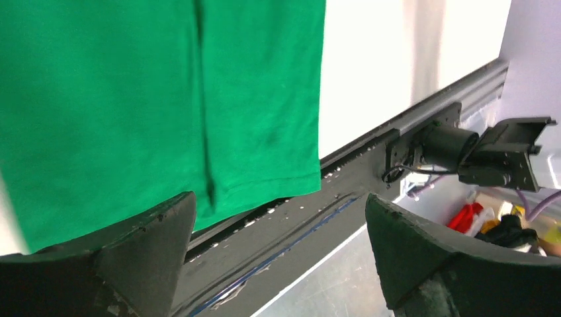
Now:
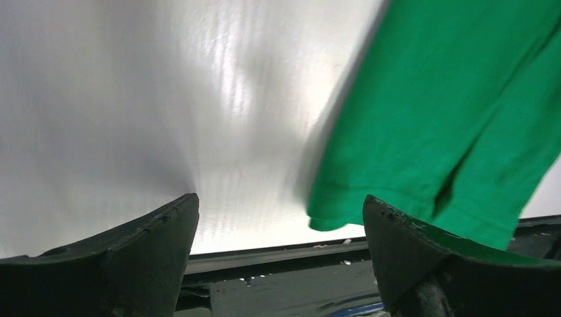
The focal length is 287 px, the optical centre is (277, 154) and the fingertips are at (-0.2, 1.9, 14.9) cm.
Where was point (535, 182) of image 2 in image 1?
[313, 123]
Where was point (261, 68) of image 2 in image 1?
out of view
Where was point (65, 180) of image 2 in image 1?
out of view
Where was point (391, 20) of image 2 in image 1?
out of view
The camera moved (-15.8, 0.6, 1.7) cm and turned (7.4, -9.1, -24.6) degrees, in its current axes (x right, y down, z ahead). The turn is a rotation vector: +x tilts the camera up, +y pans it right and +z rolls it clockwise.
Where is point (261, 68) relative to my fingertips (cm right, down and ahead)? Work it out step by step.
In image 1: out of view, so can't triangulate
Depth ≈ 13.7 cm
Right of the camera = (x − centre x) × depth ÷ focal length = (261 − 277) × 13.7 ÷ 287 = -0.8 cm
Down from the camera = (y − centre y) × depth ÷ focal length = (68 − 154) × 13.7 ÷ 287 = -4.1 cm
Offset = (right, down, depth) − fingertips = (-0.8, -4.1, 13.7) − (-0.2, 1.9, 14.9) = (-0.6, -6.0, -1.2) cm
Between the fingers? no
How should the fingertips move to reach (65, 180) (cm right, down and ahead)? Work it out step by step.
In image 1: out of view, so can't triangulate
Depth ≈ 12.9 cm
Right of the camera = (x − centre x) × depth ÷ focal length = (65 − 277) × 12.9 ÷ 287 = -9.5 cm
Down from the camera = (y − centre y) × depth ÷ focal length = (180 − 154) × 12.9 ÷ 287 = 1.2 cm
Offset = (right, down, depth) − fingertips = (-9.5, 1.2, 12.9) − (-0.2, 1.9, 14.9) = (-9.3, -0.7, -2.0) cm
Between the fingers? no
